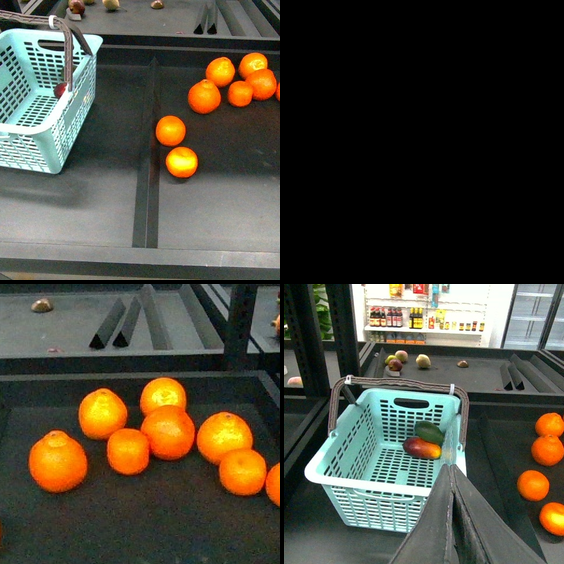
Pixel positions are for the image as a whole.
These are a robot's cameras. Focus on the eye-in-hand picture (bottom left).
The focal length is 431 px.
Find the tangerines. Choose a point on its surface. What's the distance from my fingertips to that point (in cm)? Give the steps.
Where the fingertips would meet: pixel (134, 495), depth: about 10.0 cm
Tangerines: pixel (127, 443), depth: about 72.9 cm
Ahead = object depth - fingertip depth = 72.9 - 10.0 = 62.9 cm
Right of the fingertips: about 3.7 cm
Down from the fingertips: about 5.3 cm
Straight-line distance = sqrt(ahead^2 + right^2 + down^2) = sqrt(62.9^2 + 3.7^2 + 5.3^2) = 63.2 cm
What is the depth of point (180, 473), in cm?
74.8
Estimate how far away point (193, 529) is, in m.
0.644
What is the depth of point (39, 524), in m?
0.653
